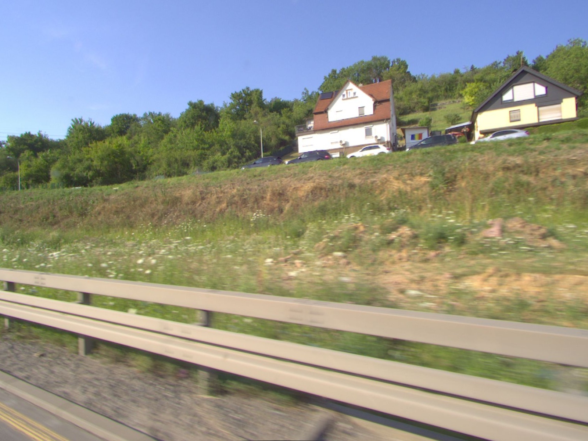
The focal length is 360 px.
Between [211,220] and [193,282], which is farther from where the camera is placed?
[211,220]

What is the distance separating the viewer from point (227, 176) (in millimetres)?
32844

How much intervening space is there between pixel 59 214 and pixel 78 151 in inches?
1267

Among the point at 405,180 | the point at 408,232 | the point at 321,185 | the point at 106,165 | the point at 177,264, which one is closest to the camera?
the point at 177,264

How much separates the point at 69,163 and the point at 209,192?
135ft

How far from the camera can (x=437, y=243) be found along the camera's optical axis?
35.3ft

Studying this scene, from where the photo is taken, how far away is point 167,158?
5834 cm

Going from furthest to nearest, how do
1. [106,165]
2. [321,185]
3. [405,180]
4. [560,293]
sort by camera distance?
1. [106,165]
2. [321,185]
3. [405,180]
4. [560,293]

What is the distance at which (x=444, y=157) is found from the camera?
24.8 meters

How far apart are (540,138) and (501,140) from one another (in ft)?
14.3

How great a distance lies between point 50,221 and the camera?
99.2 ft

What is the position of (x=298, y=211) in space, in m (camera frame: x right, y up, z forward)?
(0.27, 0.54, 23.79)

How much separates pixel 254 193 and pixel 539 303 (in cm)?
2154

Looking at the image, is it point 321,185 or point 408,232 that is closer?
point 408,232

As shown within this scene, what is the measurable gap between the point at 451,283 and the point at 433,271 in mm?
1734

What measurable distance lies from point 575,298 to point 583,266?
724mm

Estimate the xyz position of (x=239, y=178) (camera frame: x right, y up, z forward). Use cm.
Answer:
(-467, 344, 3036)

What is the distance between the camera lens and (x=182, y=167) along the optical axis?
5855cm

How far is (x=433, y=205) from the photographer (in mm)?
18948

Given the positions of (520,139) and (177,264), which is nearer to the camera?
(177,264)

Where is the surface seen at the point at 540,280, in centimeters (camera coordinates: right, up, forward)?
(440, -105, 665)

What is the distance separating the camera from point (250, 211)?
988 inches

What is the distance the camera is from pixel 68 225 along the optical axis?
29.1 m
